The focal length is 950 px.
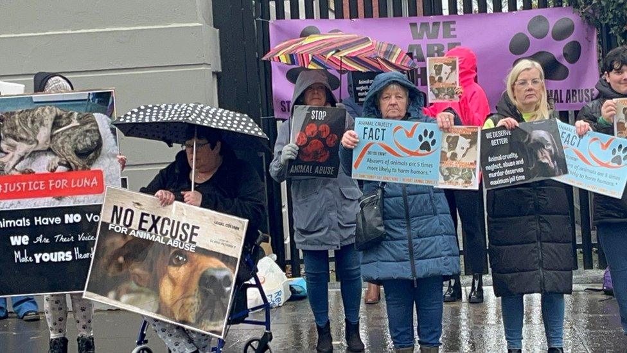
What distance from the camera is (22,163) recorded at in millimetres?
5910

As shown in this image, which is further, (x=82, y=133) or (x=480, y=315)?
(x=480, y=315)

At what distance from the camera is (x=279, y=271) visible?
803 centimetres

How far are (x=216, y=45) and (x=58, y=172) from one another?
286 cm

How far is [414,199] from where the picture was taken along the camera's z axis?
5523 millimetres

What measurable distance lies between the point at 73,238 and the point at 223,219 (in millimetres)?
1410

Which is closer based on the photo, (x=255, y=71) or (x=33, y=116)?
(x=33, y=116)

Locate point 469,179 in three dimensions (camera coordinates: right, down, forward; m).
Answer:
(0.90, 0.02, 5.45)

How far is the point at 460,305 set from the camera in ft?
25.8

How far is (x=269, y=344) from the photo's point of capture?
6.17 metres

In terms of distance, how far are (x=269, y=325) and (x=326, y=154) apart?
1186 millimetres

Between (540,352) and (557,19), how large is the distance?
3.28 meters

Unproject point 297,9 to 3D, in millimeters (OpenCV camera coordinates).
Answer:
(-141, -1493, 8484)

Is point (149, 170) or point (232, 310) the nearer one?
point (232, 310)

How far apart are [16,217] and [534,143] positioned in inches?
129

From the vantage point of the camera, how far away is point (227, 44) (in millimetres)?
8477

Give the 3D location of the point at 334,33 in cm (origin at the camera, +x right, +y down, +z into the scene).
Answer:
(18, -122, 808)

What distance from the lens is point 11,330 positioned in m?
7.64

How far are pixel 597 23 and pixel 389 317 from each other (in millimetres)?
3977

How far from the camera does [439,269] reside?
5.46m

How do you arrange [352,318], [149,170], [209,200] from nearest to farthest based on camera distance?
[209,200] < [352,318] < [149,170]

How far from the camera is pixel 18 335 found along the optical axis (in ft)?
24.4

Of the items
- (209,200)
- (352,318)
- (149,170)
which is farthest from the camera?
(149,170)
